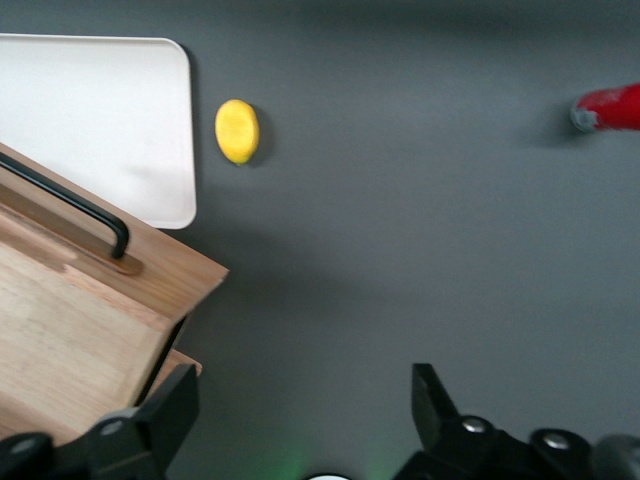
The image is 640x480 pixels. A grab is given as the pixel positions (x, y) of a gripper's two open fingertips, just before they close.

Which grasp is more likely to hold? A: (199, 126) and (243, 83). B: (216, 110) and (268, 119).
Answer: B

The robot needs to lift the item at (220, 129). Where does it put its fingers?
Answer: [[215, 121], [265, 144]]

